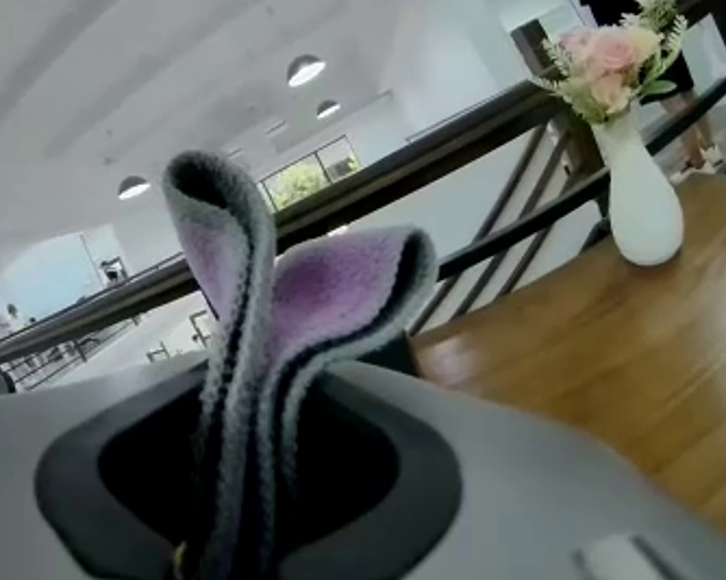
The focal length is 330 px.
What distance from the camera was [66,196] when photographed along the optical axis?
174.23 inches

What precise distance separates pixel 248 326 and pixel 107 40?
514.4cm

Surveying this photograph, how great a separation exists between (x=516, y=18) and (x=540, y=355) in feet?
14.295

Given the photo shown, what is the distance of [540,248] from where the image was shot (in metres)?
2.473

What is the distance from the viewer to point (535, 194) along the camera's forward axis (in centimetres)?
231.9

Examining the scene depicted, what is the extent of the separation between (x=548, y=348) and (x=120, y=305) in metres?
0.962

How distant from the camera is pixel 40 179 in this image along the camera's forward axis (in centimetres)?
379.3

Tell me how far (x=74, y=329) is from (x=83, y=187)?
20.167ft

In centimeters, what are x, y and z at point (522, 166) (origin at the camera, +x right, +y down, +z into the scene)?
(119.9, -82.2, 231.4)

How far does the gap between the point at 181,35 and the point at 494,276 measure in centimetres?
499.2

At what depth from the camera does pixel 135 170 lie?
526.0cm

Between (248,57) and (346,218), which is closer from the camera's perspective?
(346,218)

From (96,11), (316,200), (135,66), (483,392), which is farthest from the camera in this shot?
(135,66)

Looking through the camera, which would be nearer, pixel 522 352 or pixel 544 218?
pixel 522 352

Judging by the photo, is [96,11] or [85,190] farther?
[85,190]

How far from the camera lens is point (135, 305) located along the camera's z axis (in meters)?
0.759

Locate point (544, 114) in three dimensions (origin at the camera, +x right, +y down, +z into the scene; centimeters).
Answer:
(40.5, -33.7, 63.1)

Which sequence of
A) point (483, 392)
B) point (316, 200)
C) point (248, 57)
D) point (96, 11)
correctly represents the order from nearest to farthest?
point (483, 392)
point (316, 200)
point (96, 11)
point (248, 57)

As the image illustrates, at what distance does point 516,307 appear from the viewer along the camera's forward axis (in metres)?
0.676

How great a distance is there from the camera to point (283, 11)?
380.5cm

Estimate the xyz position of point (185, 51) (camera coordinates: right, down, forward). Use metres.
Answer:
(-2.569, -3.626, 3.643)

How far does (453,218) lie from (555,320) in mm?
1861

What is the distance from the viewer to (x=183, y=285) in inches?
28.57
